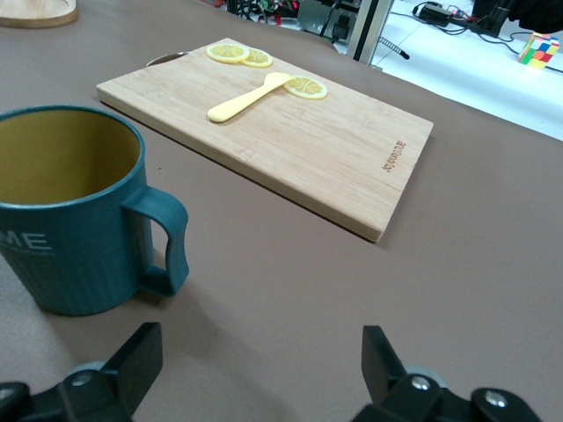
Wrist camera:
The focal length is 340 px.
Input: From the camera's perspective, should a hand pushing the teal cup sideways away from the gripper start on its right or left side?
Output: Right.
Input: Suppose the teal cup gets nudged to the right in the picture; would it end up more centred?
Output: Yes.
